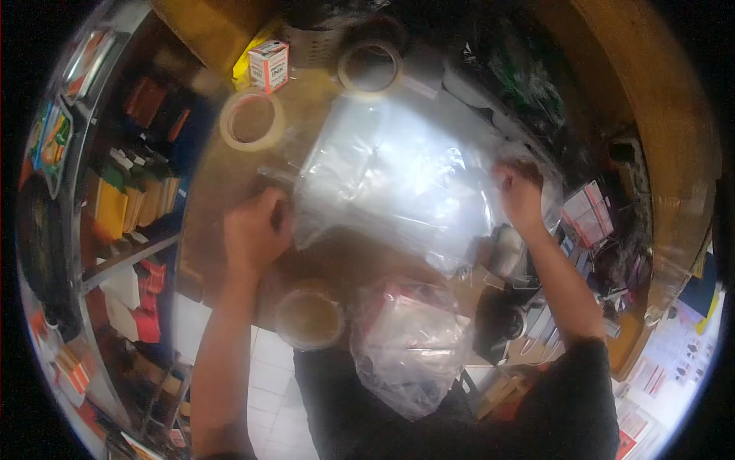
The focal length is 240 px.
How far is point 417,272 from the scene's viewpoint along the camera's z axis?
41.4 centimetres

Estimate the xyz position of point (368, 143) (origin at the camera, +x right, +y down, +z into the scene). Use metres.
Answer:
(-0.009, -0.133, 0.341)

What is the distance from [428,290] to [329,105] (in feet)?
1.08

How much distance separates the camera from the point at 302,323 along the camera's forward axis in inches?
10.79

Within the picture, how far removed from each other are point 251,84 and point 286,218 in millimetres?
207

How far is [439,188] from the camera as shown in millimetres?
388

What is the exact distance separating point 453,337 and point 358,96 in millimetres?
443

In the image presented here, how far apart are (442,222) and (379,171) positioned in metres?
0.14

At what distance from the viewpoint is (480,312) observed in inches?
19.80

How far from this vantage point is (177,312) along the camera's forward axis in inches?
38.76

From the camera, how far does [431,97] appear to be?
347 mm

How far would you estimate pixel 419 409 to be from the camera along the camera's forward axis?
266mm

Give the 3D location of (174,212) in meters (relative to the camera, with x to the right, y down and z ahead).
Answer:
(-0.343, -0.032, 0.291)

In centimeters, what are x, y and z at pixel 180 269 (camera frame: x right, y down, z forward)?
(-34.1, 6.7, 30.1)

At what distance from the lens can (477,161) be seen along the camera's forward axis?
38.7cm

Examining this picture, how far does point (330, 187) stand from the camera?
1.095 feet
